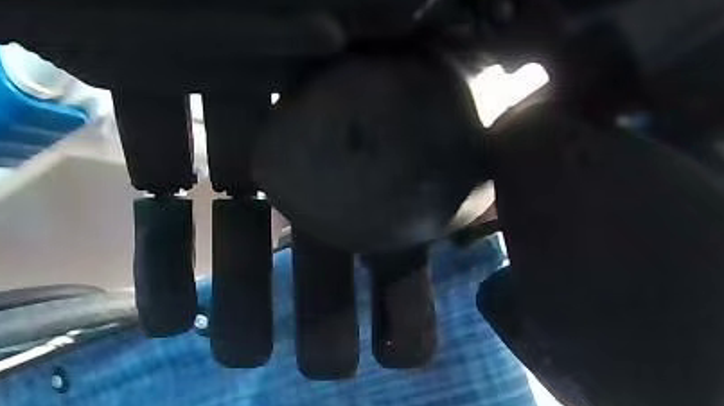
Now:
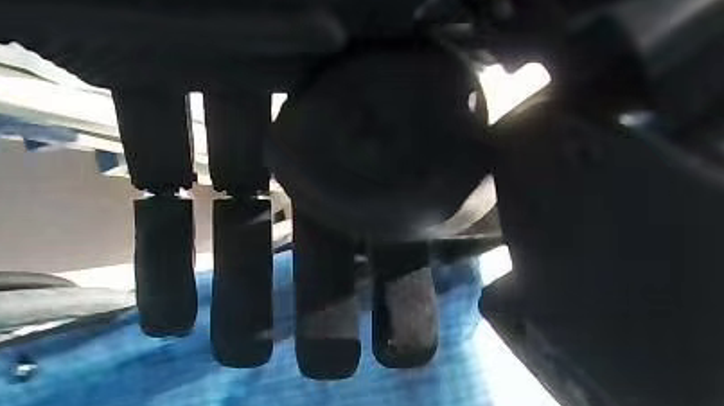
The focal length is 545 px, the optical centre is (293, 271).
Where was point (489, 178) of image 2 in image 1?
on the gripper
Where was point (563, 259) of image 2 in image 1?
on the gripper
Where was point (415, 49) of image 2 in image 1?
on the gripper
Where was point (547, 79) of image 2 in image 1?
on the gripper
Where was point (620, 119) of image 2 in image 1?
on the gripper
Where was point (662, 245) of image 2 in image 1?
on the gripper
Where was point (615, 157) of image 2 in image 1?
on the gripper
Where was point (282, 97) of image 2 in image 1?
on the gripper
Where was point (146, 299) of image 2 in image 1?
on the gripper
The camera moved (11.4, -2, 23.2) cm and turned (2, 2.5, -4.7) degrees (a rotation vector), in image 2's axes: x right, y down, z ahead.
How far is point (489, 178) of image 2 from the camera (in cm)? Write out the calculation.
In image 1: it moves with the camera, so can't triangulate
Depth by eye ≈ 7.7 cm
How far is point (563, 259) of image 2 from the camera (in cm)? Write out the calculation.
In image 1: it moves with the camera, so can't triangulate
Depth by eye ≈ 7.0 cm
